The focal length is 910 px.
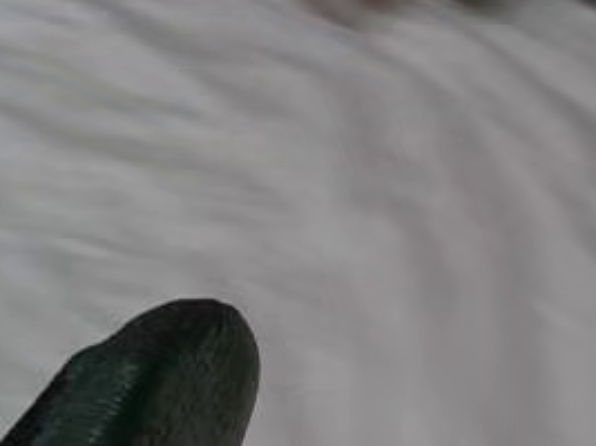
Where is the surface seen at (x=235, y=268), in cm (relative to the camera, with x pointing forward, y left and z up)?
(64.9, 4.2, -3.3)

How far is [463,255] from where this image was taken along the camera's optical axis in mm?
624

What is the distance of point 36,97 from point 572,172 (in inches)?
19.77

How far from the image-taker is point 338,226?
0.685 meters

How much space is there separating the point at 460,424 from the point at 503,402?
0.029 meters

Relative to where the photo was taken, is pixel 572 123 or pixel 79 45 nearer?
pixel 572 123

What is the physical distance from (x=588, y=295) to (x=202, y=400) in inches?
19.88

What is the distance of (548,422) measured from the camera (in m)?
0.457

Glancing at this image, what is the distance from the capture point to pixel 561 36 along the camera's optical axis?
933 mm

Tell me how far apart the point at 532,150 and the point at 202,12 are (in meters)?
0.447

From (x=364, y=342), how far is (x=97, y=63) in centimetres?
52.0

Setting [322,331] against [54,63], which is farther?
[54,63]

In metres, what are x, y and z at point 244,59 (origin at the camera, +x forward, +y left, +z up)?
(0.943, 0.050, 0.164)

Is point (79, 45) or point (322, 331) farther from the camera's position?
point (79, 45)

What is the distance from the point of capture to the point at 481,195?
27.59 inches

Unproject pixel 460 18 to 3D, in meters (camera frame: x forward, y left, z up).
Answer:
(0.995, -0.180, 0.226)

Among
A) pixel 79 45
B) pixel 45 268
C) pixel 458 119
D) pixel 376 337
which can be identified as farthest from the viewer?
pixel 79 45

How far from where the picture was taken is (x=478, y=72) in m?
0.885

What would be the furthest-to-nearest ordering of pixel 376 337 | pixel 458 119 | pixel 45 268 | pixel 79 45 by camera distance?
pixel 79 45 > pixel 458 119 > pixel 45 268 > pixel 376 337

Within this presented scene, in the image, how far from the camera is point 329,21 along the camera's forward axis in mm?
1008

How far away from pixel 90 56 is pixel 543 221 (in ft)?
1.694

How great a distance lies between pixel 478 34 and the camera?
95.7cm

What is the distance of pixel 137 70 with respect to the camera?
3.064 ft
